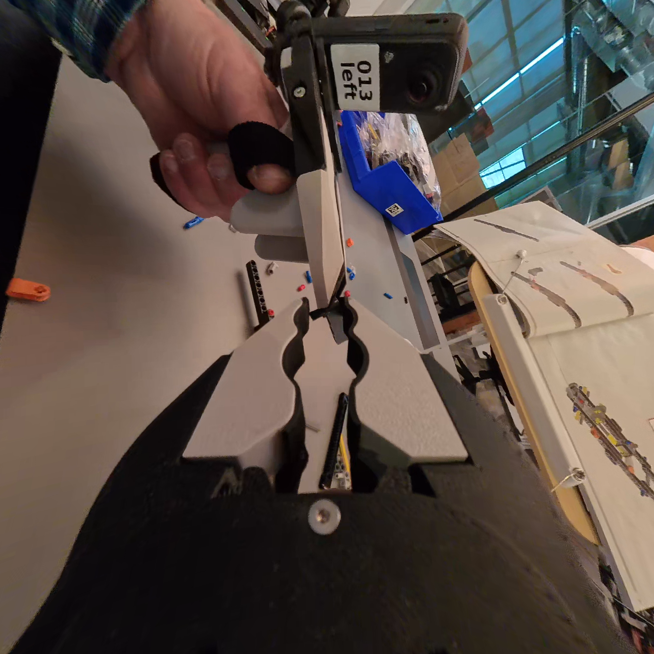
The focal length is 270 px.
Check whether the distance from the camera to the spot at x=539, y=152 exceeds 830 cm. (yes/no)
No
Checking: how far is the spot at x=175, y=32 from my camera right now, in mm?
About 141 mm
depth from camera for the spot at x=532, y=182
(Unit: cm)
About 445.4 cm
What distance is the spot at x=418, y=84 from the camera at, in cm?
About 17.1 cm
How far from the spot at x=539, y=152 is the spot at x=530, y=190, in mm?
About 636 mm
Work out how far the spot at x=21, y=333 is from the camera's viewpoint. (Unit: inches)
About 5.7 in
